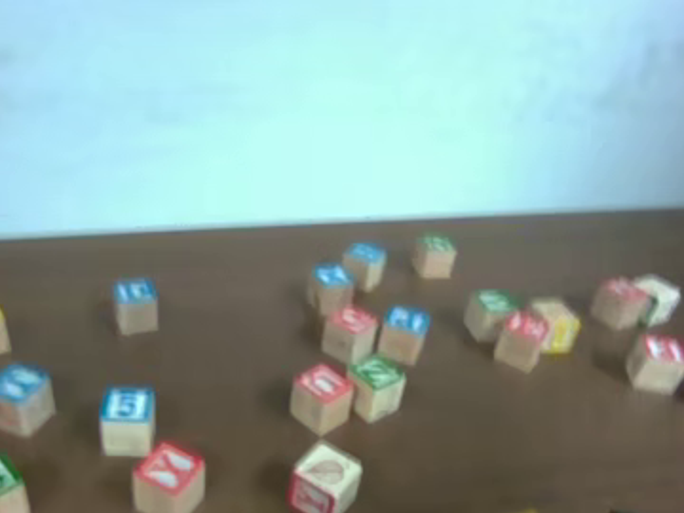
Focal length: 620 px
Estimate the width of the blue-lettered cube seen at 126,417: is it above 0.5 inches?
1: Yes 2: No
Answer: 1
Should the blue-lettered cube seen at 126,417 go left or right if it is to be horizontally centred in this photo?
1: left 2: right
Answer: 2
